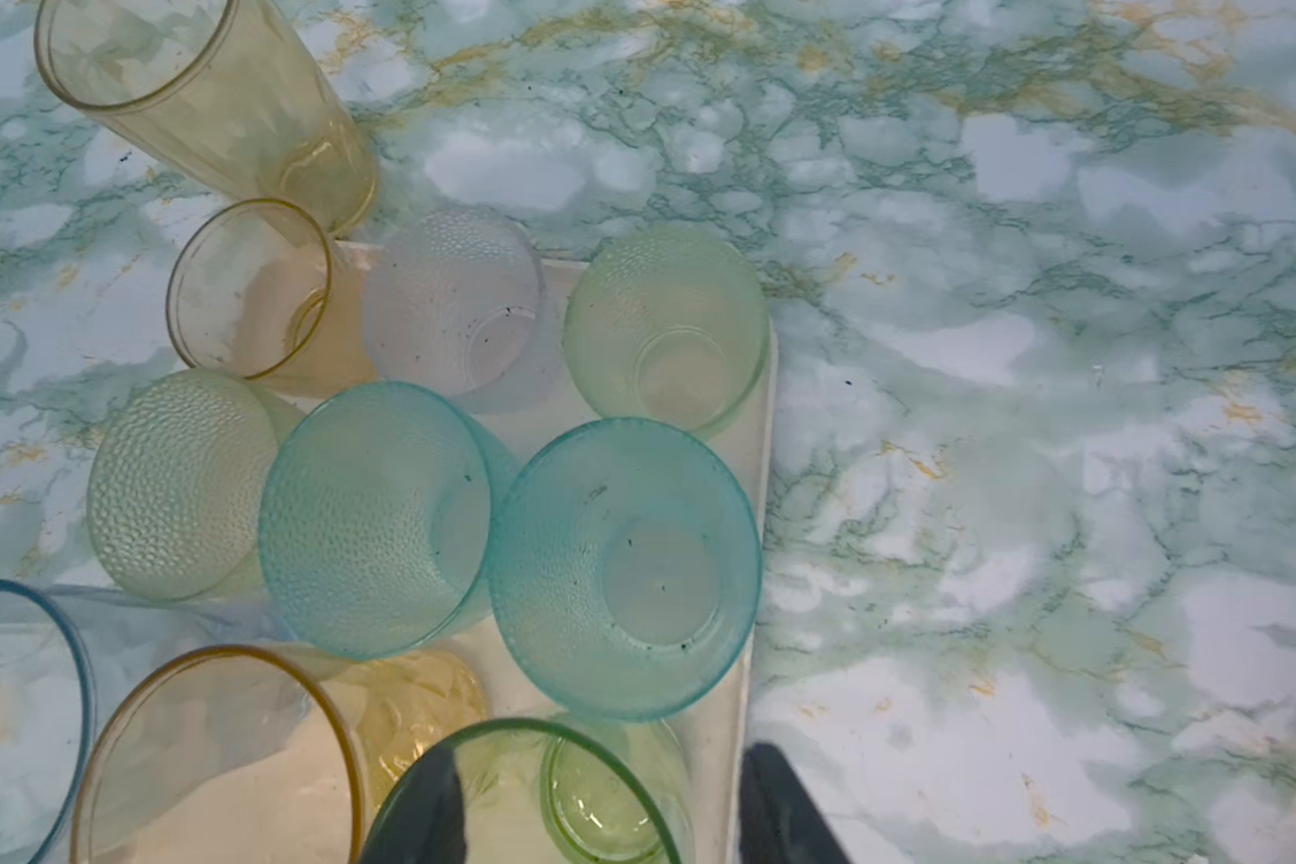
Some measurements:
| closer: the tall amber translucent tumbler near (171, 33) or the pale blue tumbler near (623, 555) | pale blue tumbler |
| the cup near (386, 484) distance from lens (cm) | 24 |
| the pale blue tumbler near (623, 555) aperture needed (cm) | 8 |
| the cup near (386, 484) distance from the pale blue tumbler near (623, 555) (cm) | 8 |
